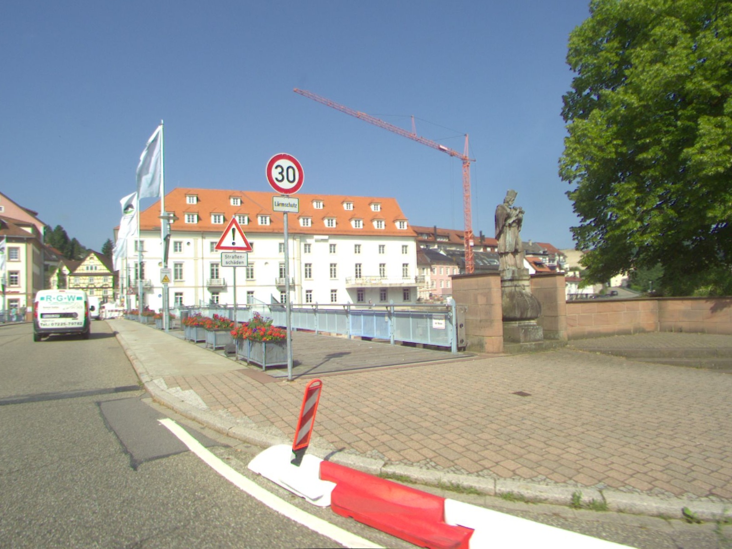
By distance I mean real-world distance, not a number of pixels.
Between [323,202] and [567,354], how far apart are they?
62.8m

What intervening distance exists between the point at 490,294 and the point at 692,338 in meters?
6.06

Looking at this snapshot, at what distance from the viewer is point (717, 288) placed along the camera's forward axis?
1254cm

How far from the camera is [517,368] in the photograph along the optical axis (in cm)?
785

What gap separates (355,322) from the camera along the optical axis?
43.0 feet

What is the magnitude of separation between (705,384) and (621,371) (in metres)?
1.15

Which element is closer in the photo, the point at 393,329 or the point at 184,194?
the point at 393,329

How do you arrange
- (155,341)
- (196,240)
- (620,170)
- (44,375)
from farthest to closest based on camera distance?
(196,240)
(620,170)
(155,341)
(44,375)

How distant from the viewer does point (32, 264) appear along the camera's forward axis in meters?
56.8

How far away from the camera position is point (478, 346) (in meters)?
9.56

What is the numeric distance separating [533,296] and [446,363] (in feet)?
10.3

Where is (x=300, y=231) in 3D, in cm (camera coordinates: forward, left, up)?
(6192, 905, 570)

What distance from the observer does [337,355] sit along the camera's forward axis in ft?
31.0

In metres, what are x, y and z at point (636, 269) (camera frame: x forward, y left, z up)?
(16.88, -9.83, 0.19)

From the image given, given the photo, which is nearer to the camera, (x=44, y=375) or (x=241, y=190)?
(x=44, y=375)

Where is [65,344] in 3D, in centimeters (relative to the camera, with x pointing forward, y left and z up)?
(1393, 966, -216)

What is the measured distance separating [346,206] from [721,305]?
60.1 metres

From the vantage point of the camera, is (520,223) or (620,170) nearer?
(520,223)

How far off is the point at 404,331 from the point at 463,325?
1.77 metres

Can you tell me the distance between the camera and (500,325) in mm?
9326

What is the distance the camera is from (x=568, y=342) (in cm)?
1048

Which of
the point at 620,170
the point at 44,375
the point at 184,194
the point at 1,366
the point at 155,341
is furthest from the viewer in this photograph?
the point at 184,194

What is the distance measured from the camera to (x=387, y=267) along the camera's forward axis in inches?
2637
